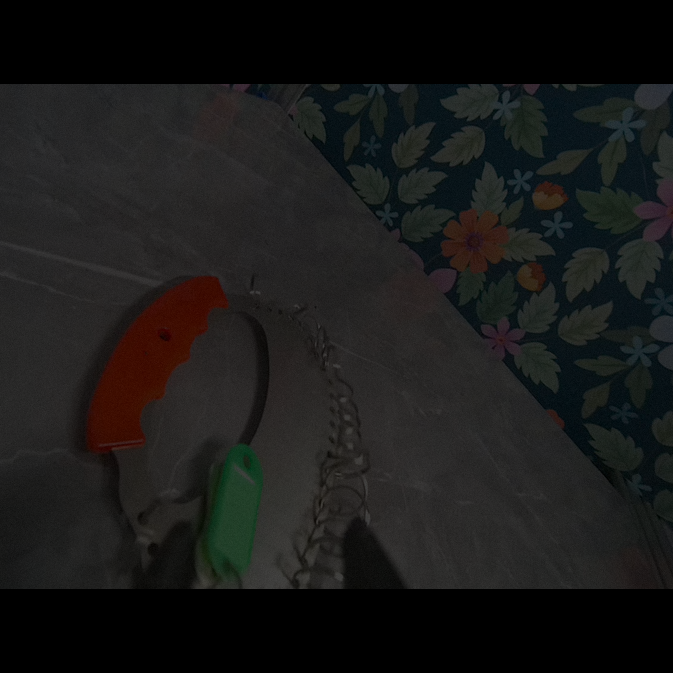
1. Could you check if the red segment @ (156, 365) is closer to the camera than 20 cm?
Yes.
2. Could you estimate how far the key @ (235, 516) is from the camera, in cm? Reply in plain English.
I'd estimate 15 cm.
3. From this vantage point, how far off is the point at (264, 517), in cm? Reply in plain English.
About 18 cm from the camera.
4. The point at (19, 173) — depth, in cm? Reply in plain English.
18 cm.
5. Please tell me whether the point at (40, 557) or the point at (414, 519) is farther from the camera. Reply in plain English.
Farther: the point at (414, 519)
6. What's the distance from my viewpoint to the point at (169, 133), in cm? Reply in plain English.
Depth: 31 cm.
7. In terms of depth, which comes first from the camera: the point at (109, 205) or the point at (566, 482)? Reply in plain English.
the point at (109, 205)
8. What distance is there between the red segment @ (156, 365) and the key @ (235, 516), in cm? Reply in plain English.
7 cm
